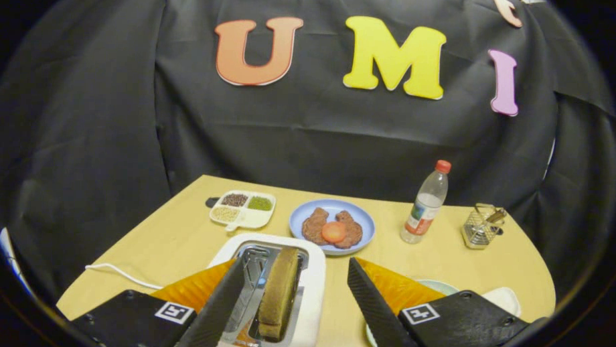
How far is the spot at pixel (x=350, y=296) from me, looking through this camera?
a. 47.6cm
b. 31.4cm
b
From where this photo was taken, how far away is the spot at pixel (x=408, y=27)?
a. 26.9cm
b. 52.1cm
b
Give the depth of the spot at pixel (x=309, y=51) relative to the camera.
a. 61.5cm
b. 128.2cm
a
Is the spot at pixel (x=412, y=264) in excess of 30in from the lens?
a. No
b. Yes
a
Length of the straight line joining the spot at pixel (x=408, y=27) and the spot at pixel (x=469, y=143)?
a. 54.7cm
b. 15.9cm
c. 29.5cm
a
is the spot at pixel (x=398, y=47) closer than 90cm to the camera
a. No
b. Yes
b
